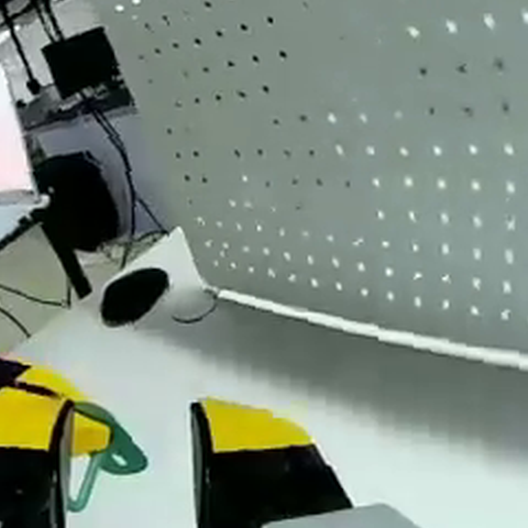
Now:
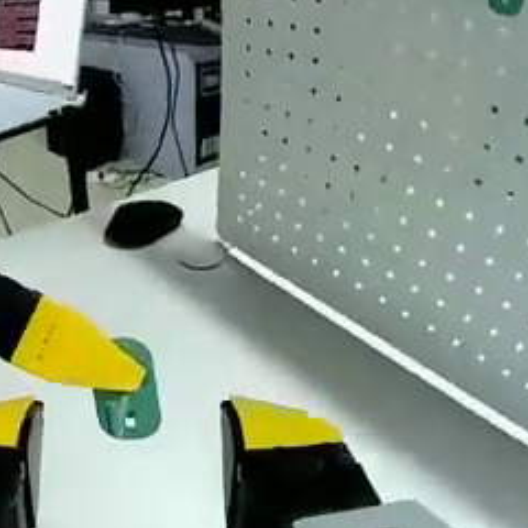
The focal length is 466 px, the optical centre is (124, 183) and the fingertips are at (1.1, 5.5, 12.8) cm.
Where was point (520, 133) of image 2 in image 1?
[421, 86]
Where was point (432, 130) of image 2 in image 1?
[342, 120]
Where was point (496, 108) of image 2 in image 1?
[390, 75]
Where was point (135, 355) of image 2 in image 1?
[100, 418]
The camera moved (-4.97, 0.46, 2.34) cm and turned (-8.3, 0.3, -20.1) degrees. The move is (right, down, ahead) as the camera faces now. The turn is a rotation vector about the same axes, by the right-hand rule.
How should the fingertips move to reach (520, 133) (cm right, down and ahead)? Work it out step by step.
In image 1: (421, 86)
Lens distortion: too large to triangulate
Estimated depth ≈ 21.3 cm
Right of the camera ≈ 24.9 cm
Down from the camera ≈ -3.2 cm
Offset = (right, down, depth) − fingertips = (24.9, -3.2, 21.3) − (1.1, 5.5, 12.8) = (23.8, -8.7, 8.5) cm
Between the fingers? no
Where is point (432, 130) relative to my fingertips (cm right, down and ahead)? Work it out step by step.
In image 1: (342, 120)
Lens distortion: too large to triangulate
Estimated depth ≈ 27.3 cm
Right of the camera ≈ 21.5 cm
Down from the camera ≈ -3.7 cm
Offset = (right, down, depth) − fingertips = (21.5, -3.7, 27.3) − (1.1, 5.5, 12.8) = (20.4, -9.2, 14.5) cm
Between the fingers? no
